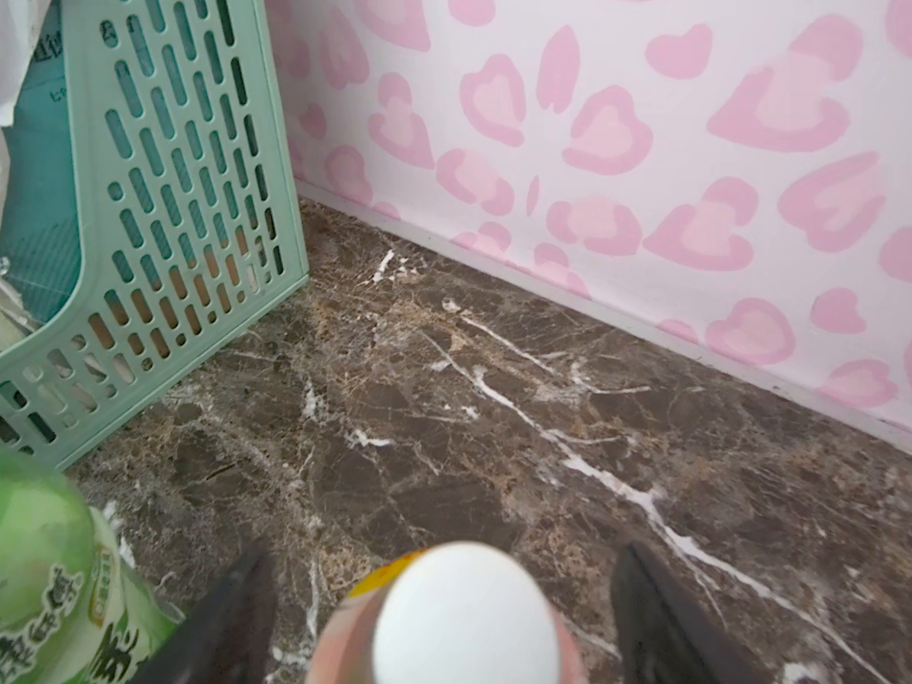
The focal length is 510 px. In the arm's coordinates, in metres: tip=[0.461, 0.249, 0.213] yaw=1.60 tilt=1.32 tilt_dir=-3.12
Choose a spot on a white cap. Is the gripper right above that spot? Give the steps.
White cap: pixel (464, 637)
Spot straight below the gripper: (445, 573)
Offset right in the image ≈ 0.003 m
Offset up in the image ≈ -0.013 m
Image right, in the arm's axes = (cos(yaw), sin(yaw)) = (cos(1.60), sin(1.60)) = (-0.029, 1.000)
Image up, in the arm's axes = (-sin(yaw), cos(yaw)) = (-1.000, -0.029)
Move = offset right · image right + offset up · image up = 0.003 · (-0.029, 1.000) + (-0.013) · (-1.000, -0.029) = (0.013, 0.003) m
Goal = tip + move = (0.461, 0.249) + (0.013, 0.003) = (0.474, 0.252) m
Length of the move = √(0.013² + 0.003²) = 0.013 m
Lined up (within 0.02 m)? 0.013 < 0.02, so yes
